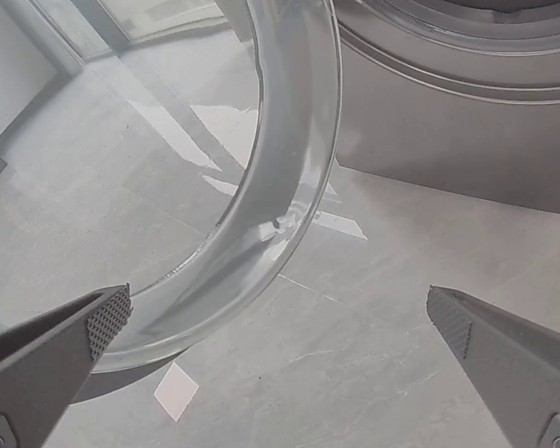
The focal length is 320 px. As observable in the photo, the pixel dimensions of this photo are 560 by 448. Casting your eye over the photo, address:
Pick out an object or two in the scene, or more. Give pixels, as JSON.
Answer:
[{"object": "door", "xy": [48, 87]}]

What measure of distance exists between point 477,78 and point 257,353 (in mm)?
512

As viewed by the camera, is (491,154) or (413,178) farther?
(413,178)

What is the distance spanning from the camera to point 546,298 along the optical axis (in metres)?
0.377

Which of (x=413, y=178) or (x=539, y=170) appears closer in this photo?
(x=539, y=170)

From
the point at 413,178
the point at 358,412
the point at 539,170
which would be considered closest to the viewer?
the point at 539,170

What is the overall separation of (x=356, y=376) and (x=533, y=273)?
0.942 feet

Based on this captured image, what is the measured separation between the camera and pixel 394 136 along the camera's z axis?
44.8cm

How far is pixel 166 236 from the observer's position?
2.641 feet

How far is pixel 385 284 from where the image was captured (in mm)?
508

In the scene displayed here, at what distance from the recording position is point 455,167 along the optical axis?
438mm

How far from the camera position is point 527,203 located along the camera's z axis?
41.7 cm

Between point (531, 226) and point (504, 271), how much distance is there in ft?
0.272

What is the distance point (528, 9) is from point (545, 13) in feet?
0.073

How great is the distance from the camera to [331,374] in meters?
0.479

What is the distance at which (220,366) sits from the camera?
56.5cm

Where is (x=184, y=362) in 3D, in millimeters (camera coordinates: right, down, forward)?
(-173, 269, 599)

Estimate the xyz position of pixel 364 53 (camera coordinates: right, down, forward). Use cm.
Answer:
(10.1, -19.2, 33.1)
